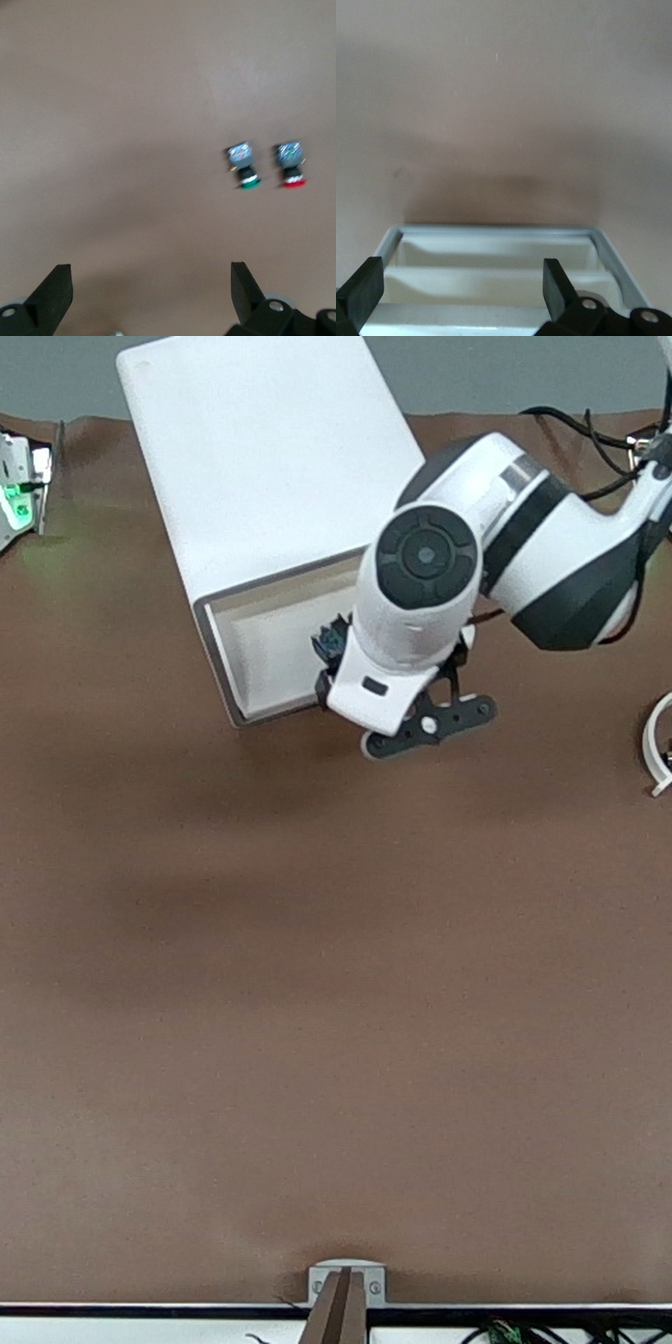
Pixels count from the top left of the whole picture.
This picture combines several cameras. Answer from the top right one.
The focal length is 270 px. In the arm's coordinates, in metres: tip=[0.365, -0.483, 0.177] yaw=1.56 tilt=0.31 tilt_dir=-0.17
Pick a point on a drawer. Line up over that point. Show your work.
Drawer: at (492, 276)
Spot straight below the gripper: (479, 163)
Error right in the picture ≈ 0.017 m
Error up in the picture ≈ -0.099 m
Picture right, in the arm's axes = (cos(yaw), sin(yaw)) = (cos(1.56), sin(1.56)) = (0.011, 1.000)
Picture up, in the arm's axes = (-sin(yaw), cos(yaw)) = (-1.000, 0.011)
Move = error right · picture right + error up · picture up = 0.017 · (0.011, 1.000) + (-0.099) · (-1.000, 0.011) = (0.099, 0.016) m
Goal = tip + move = (0.365, -0.483) + (0.099, 0.016) = (0.464, -0.467) m
Length of the move = √(0.099² + 0.016²) = 0.100 m
Lined up already (within 0.02 m)? 0.100 ≥ 0.02, so no
